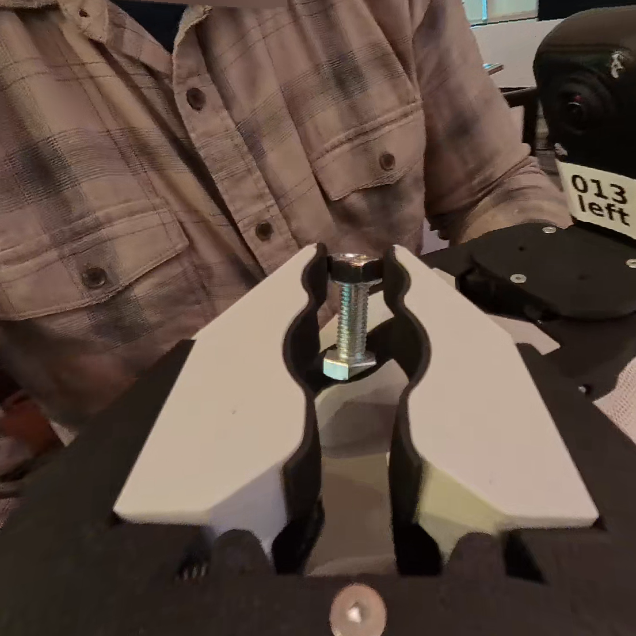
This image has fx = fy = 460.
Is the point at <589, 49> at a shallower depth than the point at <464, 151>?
Yes
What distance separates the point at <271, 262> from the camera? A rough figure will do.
About 34 cm
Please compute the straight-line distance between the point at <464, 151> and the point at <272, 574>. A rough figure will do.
About 40 cm
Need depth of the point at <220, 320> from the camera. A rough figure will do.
About 10 cm
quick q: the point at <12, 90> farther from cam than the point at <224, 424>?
Yes
